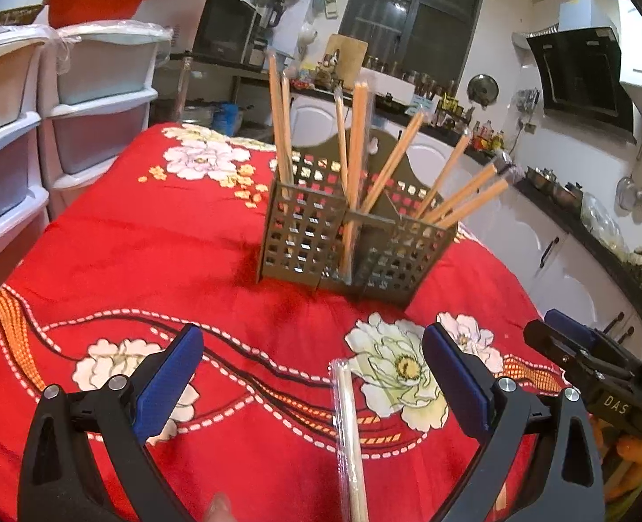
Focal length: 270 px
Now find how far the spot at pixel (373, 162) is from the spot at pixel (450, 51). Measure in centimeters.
247.3 centimeters

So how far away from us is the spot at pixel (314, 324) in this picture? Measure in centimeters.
23.9 centimeters

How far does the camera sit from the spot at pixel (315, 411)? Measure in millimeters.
173 millimeters

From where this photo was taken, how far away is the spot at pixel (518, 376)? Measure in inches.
9.5 inches

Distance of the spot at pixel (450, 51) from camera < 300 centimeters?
yes

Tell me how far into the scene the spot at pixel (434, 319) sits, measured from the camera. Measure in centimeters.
29.2 centimeters

